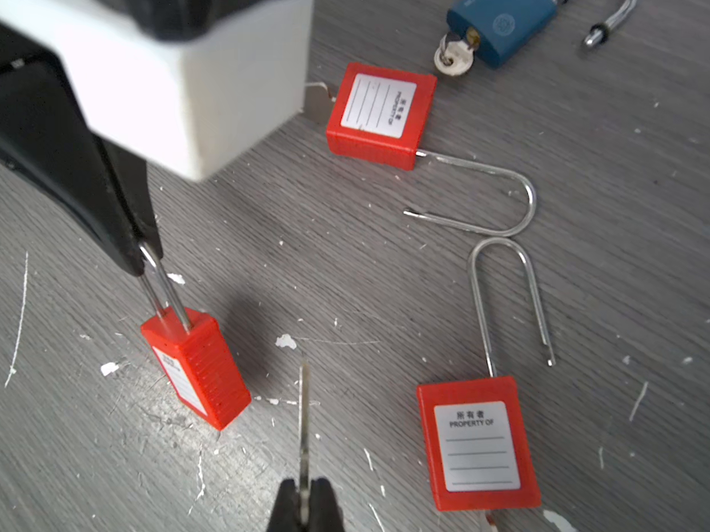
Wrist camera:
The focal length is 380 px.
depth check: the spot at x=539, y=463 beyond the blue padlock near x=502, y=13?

No.

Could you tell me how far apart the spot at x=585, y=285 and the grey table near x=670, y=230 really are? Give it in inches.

1.6 inches.

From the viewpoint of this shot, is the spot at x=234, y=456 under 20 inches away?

Yes.

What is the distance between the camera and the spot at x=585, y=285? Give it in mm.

186 millimeters.

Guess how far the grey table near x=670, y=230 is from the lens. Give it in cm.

18.7 centimeters.

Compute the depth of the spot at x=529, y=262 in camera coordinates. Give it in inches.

7.4 inches.

